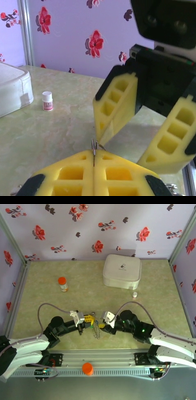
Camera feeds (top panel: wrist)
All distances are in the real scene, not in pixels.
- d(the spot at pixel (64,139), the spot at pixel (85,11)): 22.1 inches
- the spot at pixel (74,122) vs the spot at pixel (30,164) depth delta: 4.9 inches
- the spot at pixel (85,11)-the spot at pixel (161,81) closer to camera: The spot at pixel (161,81)
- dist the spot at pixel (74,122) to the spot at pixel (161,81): 11.9 inches
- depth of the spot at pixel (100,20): 26.4 inches
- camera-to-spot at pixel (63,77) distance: 27.5 inches
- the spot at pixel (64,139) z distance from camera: 13.9 inches
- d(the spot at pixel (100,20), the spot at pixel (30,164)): 23.7 inches
